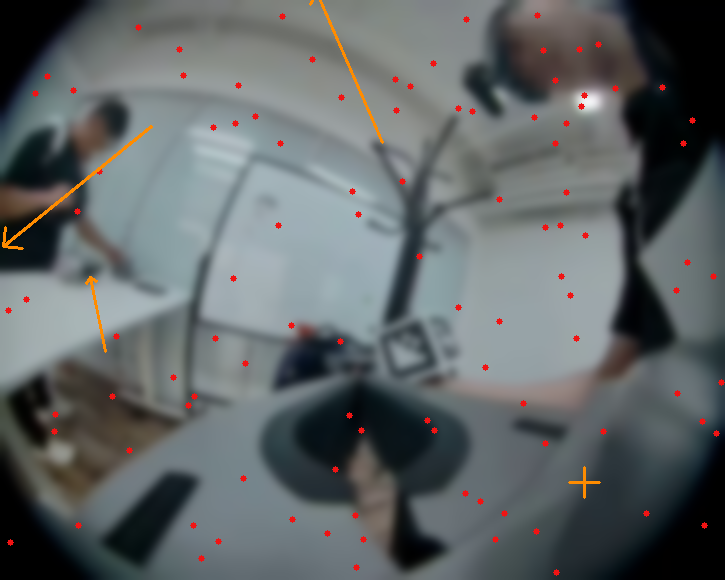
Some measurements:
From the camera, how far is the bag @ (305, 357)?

28.0 centimetres

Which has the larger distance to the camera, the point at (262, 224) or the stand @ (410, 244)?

the point at (262, 224)

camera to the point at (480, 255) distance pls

206.1 centimetres

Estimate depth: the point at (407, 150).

148.1 centimetres

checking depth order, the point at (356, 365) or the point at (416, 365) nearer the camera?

the point at (416, 365)

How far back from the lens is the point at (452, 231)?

191.3 centimetres

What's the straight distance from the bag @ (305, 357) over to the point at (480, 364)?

225.3 centimetres

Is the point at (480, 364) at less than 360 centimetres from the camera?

yep

